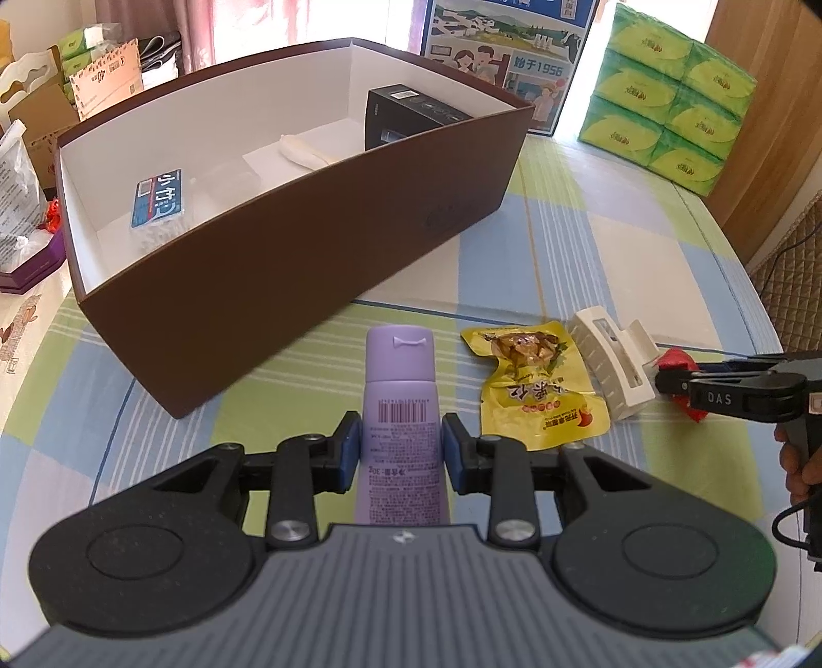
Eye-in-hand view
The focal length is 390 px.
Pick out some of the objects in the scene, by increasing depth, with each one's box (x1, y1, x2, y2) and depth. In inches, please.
- brown cardboard box: [57, 39, 533, 417], 7.0 in
- yellow snack packet: [462, 322, 610, 450], 9.1 in
- white plastic holder: [569, 306, 661, 421], 9.7 in
- blue and white packet: [130, 169, 190, 252], 10.4 in
- black box: [365, 84, 472, 150], 12.8 in
- green tissue pack: [594, 50, 679, 124], 16.4 in
- green tissue pack: [648, 130, 724, 196], 18.4 in
- green tissue pack: [579, 95, 663, 166], 18.9 in

